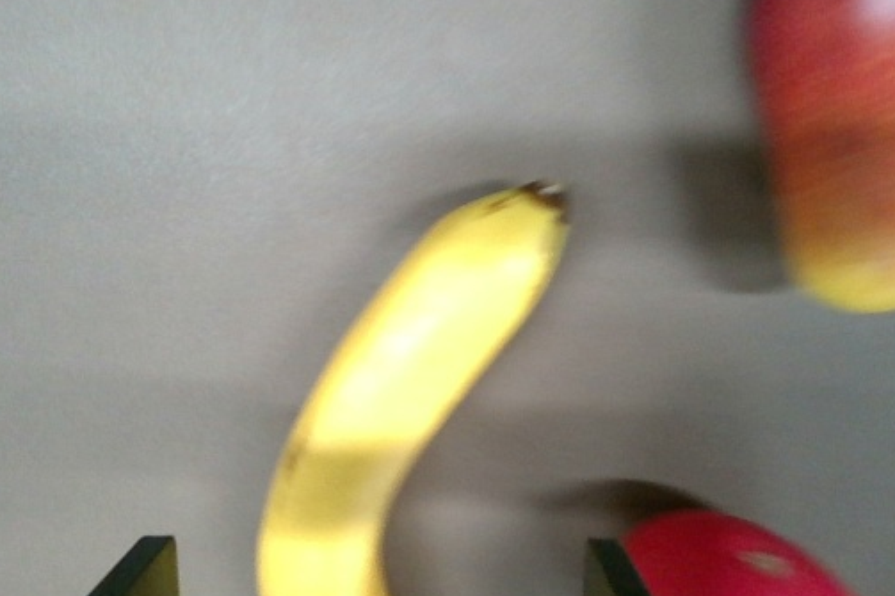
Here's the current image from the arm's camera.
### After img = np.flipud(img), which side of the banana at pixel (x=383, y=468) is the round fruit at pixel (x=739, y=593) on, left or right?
Right

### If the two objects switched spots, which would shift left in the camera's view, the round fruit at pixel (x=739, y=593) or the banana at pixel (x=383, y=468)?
The round fruit

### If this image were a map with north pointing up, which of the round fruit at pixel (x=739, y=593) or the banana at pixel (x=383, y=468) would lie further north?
The banana

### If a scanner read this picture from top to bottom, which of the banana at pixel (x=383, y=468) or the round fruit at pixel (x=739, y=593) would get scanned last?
The round fruit

